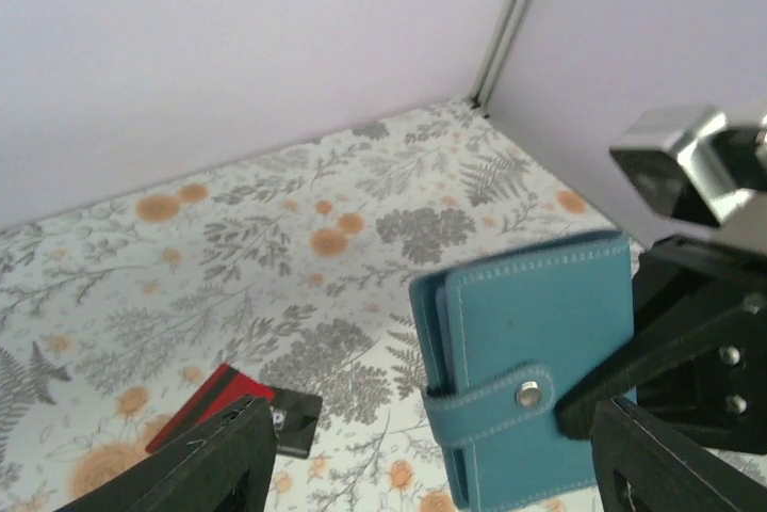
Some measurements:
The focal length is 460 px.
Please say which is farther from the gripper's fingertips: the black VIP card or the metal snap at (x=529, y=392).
The black VIP card.

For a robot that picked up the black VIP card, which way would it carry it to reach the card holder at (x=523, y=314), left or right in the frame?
Right.

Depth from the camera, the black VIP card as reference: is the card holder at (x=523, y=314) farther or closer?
Closer.

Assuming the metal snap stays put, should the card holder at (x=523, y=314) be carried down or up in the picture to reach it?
Down.

